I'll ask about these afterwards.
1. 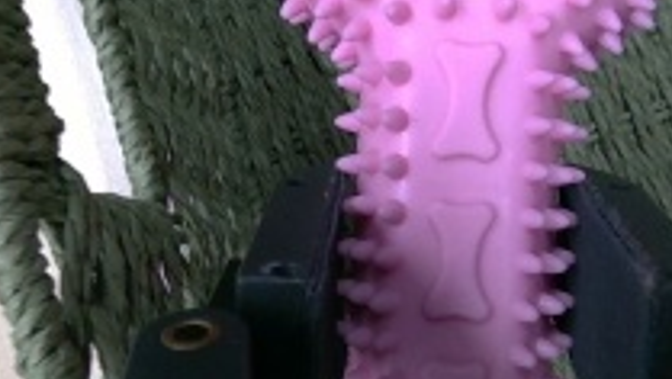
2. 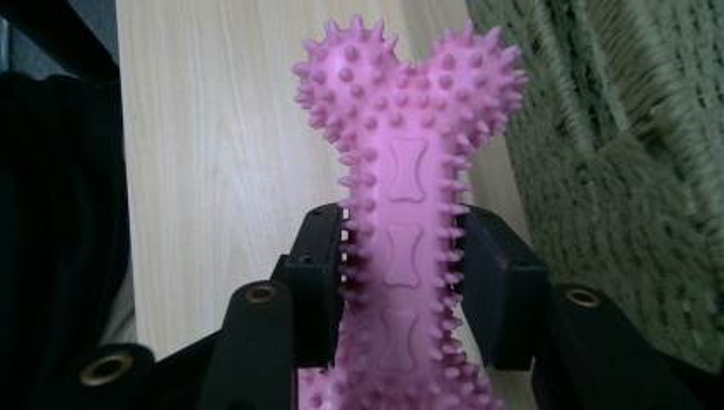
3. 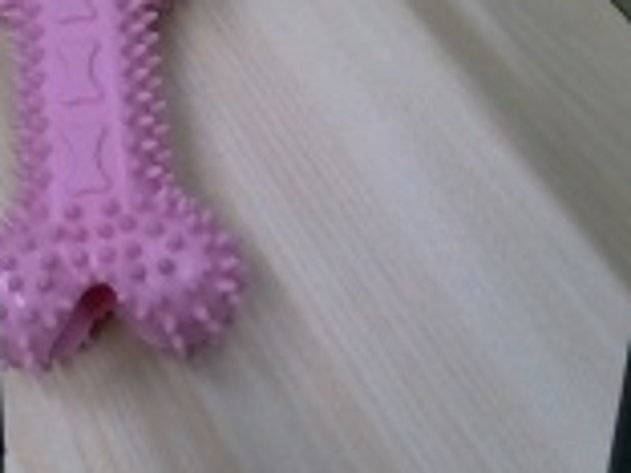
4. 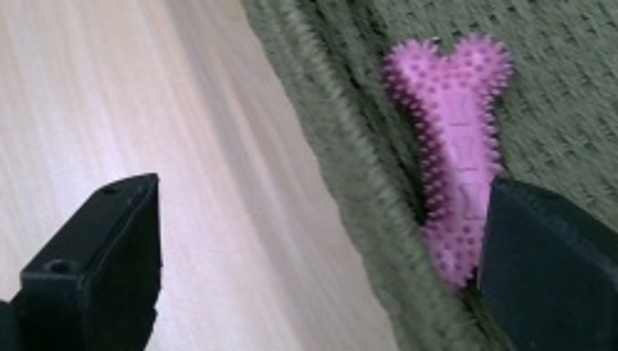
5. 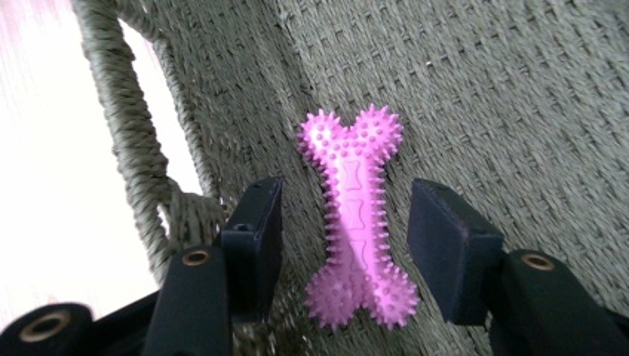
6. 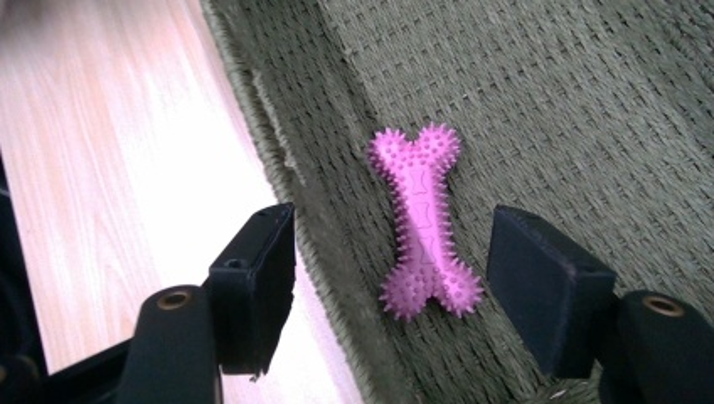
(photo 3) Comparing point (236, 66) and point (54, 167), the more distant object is point (236, 66).
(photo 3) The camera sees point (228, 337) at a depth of 19 cm.
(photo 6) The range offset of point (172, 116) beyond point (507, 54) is 4 cm.
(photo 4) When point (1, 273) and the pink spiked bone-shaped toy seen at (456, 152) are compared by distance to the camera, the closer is the pink spiked bone-shaped toy seen at (456, 152).
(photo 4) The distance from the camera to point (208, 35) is 30 cm.
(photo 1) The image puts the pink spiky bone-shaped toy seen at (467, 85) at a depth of 7 cm.
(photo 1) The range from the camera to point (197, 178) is 16 cm.
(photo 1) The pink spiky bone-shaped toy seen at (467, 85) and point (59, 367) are 6 cm apart.
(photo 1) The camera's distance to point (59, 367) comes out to 9 cm.
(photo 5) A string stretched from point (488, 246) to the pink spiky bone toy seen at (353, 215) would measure 10 cm.
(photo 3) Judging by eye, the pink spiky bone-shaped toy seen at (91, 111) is 18 cm from the camera.
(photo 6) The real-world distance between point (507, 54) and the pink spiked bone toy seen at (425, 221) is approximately 14 cm.
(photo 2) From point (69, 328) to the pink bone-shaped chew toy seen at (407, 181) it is 33 cm.
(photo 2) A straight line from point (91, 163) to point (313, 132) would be 22 cm long.
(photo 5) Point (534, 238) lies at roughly 18 cm from the camera.
